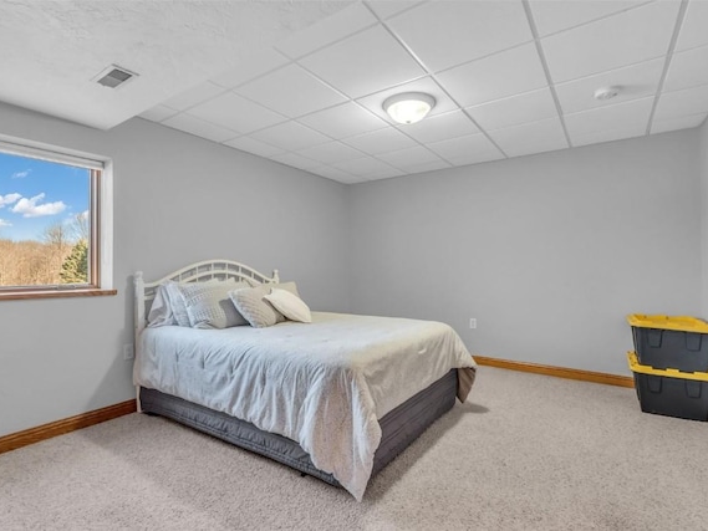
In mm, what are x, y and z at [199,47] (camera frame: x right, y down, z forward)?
(-755, -1064, 1829)

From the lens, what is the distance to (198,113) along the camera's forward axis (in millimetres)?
2952

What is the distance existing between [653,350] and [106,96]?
424 cm

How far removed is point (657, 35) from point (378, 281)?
12.3 ft

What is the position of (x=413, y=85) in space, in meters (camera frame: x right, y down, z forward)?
(0.39, -1.20, 2.49)

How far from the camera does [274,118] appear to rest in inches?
120

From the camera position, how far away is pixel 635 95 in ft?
8.69

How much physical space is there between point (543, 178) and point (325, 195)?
2608mm

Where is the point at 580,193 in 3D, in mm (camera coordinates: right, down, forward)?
(2294, -732, 3816)

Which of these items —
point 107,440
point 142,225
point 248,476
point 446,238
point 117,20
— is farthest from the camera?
point 446,238

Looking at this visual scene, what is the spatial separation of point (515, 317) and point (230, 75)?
3.63m

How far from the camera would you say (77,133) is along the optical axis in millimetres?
2678

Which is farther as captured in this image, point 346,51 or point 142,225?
point 142,225

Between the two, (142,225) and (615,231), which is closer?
(142,225)

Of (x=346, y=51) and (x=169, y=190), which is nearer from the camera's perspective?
(x=346, y=51)

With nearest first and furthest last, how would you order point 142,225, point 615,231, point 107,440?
point 107,440 → point 142,225 → point 615,231

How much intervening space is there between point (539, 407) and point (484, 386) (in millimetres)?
597

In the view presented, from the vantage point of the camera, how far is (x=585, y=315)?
12.4 feet

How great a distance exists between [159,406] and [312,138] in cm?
259

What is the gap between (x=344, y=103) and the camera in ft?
9.07

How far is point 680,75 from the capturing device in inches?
93.3

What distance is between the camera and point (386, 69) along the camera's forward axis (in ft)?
7.48

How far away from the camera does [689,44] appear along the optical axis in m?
2.04
